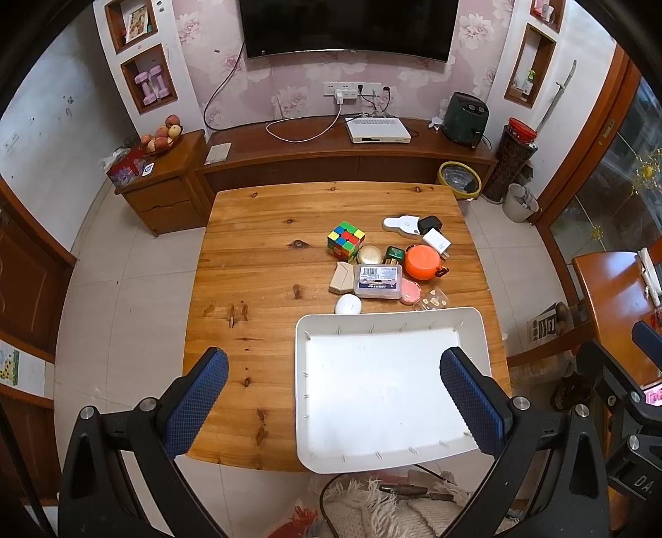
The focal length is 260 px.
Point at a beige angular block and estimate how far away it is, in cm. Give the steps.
Pixel: (341, 277)
Opposite edges: (338, 294), (349, 263)
Size in the image = √((349 − 338)² + (294 − 263)²) = 33 px
True size ≈ 6.3 cm
Distance = focal length × true size / size in the image = 260 × 6.3 / 33 = 49.6 cm
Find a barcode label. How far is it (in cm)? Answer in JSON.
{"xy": [379, 281], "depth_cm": 45.2}
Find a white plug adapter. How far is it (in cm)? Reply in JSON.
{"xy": [437, 240], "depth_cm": 51.3}
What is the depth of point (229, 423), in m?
0.367
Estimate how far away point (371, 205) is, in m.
0.590
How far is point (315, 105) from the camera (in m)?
1.238
